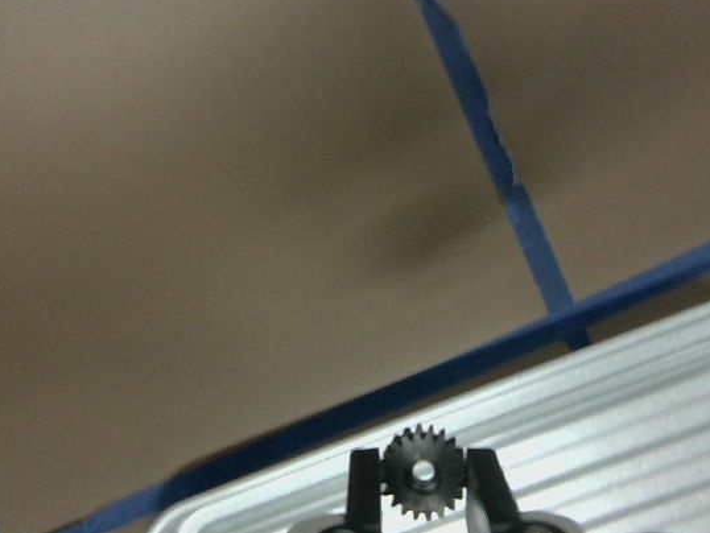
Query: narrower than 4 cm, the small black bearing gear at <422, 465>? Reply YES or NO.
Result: YES
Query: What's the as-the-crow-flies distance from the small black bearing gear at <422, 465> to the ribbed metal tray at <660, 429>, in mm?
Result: Around 132 mm.
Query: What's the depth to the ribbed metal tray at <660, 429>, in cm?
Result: Roughly 23.6 cm from the viewpoint.
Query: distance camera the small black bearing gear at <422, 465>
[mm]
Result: Looks like 150 mm.
